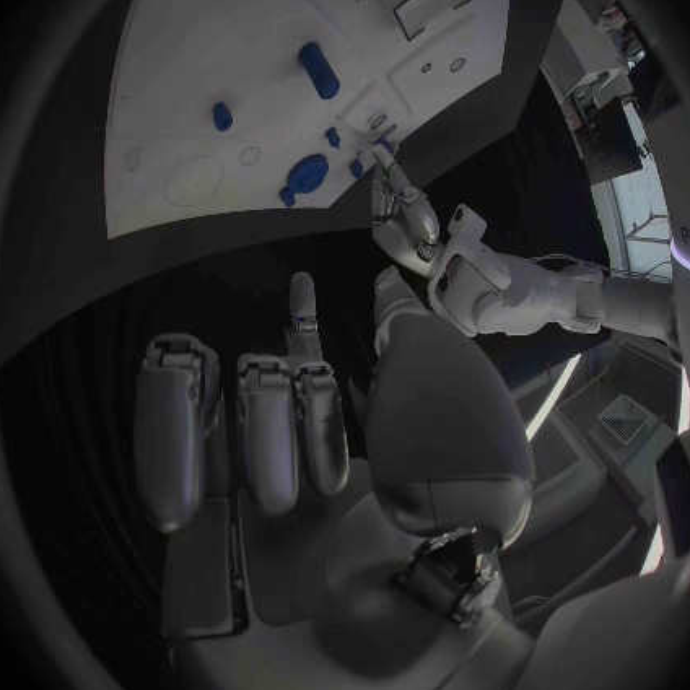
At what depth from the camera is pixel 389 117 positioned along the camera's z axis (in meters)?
0.223

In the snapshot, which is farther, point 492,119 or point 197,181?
point 492,119

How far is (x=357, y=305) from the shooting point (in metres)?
0.860

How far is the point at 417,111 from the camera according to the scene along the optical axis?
0.234m

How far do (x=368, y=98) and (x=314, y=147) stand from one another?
83mm

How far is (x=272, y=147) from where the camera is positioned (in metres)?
0.190

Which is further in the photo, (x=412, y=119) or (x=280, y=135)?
(x=412, y=119)

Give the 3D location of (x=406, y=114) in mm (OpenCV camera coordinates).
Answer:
(85, -261, 234)

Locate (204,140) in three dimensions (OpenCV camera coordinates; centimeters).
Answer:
(-12.1, -13.7, 13.0)

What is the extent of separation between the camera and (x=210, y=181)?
17.8 centimetres

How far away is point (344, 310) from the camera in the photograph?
0.823 m

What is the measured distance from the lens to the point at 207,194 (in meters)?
0.191

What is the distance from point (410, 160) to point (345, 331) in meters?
0.521

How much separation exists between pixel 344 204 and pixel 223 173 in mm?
337

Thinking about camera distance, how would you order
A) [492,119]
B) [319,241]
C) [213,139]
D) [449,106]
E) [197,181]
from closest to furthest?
[213,139] < [197,181] < [449,106] < [492,119] < [319,241]

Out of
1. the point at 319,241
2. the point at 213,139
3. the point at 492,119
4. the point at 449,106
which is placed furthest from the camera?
the point at 319,241

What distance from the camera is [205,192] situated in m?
0.187

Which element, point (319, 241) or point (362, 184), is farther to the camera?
point (319, 241)

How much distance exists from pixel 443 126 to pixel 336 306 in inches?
22.64

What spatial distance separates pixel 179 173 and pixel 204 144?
0.033 meters

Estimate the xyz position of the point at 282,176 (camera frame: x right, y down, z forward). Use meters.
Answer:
(-0.084, -0.177, 0.247)

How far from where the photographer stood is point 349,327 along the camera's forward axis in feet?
2.722

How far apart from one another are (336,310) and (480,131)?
639 millimetres
